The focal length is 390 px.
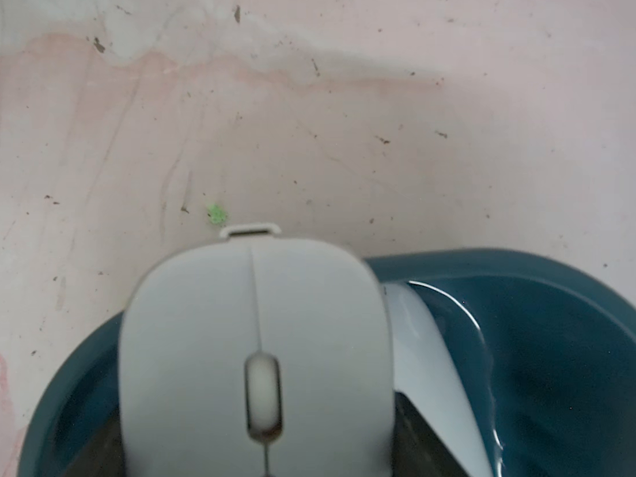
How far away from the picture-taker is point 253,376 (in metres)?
0.076

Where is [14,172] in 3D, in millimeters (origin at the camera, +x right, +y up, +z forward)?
(-124, 25, 141)

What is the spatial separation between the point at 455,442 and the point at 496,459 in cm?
3.8

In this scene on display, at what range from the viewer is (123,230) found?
0.149 metres

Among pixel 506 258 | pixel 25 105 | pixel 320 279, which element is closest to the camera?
pixel 320 279

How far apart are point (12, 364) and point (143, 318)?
128 millimetres

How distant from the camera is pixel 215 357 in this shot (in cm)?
7.4

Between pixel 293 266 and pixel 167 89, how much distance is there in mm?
107

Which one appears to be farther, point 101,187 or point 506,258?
point 101,187

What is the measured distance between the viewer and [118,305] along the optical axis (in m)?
0.152

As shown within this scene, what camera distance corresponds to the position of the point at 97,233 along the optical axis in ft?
0.485

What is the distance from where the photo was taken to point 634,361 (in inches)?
4.21

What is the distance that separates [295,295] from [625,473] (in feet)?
0.351

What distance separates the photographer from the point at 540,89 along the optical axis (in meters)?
0.165

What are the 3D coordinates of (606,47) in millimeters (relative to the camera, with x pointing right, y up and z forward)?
(113, 72, 166)

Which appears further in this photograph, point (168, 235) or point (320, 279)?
point (168, 235)

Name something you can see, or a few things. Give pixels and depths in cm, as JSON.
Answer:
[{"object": "white mouse", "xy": [256, 387], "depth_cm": 7.7}]

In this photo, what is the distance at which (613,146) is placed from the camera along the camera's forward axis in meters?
0.171
